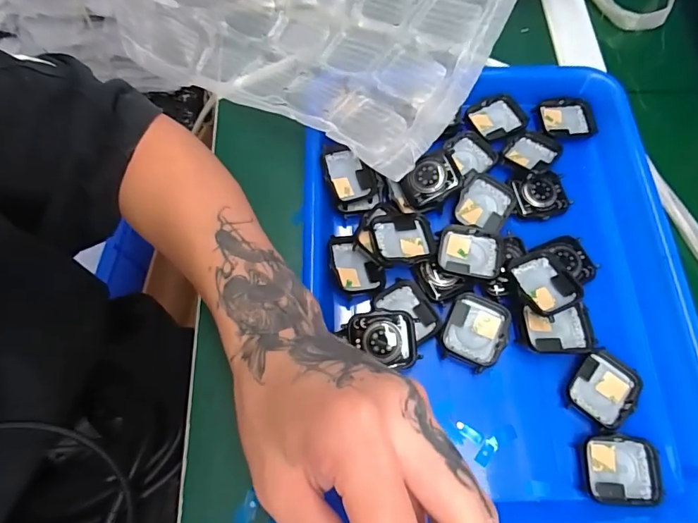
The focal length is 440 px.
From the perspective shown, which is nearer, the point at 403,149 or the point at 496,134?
the point at 403,149

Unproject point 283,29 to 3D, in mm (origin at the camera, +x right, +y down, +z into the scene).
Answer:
(-57, -202, 384)

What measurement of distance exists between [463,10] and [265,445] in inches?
12.61

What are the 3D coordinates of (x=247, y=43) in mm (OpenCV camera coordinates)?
(-90, -194, 392)

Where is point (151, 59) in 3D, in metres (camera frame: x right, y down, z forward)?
(-0.184, -0.189, 0.412)

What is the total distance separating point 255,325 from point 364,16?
28.1cm

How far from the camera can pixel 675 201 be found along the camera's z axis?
334 mm

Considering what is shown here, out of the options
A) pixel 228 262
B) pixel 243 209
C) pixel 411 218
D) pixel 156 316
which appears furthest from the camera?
pixel 156 316

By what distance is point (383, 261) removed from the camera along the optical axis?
0.979ft

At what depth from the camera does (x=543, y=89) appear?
1.170ft

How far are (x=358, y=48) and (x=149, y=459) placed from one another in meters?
0.35

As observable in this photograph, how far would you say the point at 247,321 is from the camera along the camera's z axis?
209mm

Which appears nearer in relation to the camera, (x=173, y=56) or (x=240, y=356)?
(x=240, y=356)

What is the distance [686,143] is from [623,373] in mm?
2326

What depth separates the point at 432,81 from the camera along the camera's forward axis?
324mm

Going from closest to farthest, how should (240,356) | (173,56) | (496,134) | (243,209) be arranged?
(240,356) < (243,209) < (496,134) < (173,56)

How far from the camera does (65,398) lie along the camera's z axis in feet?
1.11

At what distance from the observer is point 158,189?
27.5 centimetres

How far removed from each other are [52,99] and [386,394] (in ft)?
0.86

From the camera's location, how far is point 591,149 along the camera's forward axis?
0.35 metres

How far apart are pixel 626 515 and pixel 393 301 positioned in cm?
18.1

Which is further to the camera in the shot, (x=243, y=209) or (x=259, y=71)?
(x=259, y=71)

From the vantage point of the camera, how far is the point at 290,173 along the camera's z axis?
330 millimetres
